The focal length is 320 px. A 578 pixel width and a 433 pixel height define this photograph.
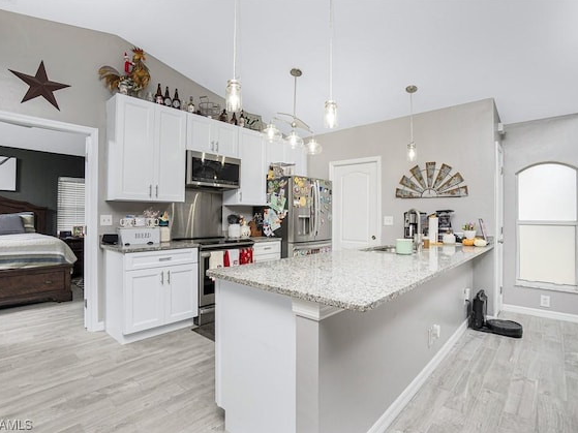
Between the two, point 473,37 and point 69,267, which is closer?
point 473,37

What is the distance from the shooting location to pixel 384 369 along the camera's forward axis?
5.81ft

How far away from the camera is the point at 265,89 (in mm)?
4101

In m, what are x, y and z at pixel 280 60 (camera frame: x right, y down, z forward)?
(-0.09, -1.71, 3.47)

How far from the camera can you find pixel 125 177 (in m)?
3.20

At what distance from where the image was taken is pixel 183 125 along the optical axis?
3.65 meters

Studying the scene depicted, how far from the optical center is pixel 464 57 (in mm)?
3008

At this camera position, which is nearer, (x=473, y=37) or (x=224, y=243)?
(x=473, y=37)

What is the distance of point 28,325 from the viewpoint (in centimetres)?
343

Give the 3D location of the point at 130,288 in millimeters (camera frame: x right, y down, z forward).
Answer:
(-1460, 668, 2938)

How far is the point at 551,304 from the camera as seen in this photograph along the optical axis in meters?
3.80

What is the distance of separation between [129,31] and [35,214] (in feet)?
14.1

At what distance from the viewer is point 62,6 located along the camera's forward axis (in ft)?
9.22

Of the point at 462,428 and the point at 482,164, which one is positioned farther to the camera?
the point at 482,164

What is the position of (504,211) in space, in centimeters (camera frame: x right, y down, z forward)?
(279, -7, 409)

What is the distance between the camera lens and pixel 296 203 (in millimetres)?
4327

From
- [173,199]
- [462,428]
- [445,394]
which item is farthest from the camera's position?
[173,199]

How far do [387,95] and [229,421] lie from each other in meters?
3.67

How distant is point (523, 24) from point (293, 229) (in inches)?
121

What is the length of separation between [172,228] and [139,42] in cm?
210

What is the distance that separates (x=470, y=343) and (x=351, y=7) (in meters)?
3.21

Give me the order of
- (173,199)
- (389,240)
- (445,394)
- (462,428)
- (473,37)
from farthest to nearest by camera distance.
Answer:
1. (389,240)
2. (173,199)
3. (473,37)
4. (445,394)
5. (462,428)

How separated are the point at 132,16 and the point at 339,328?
3.37 meters
